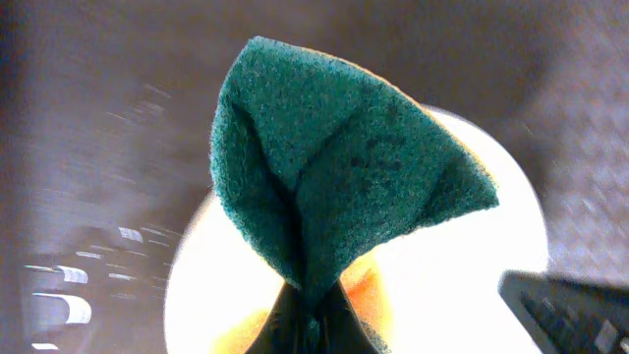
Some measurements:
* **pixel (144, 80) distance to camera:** 12.8 cm
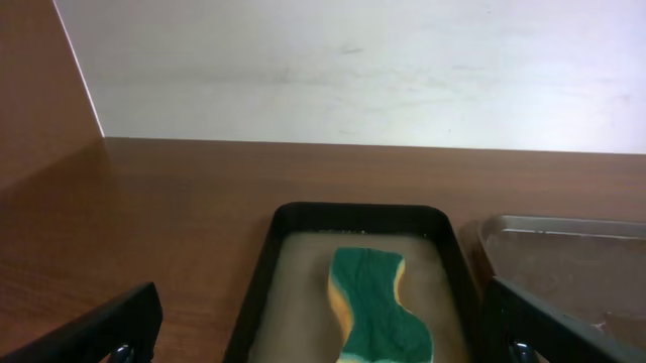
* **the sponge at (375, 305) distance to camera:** 26.3 cm
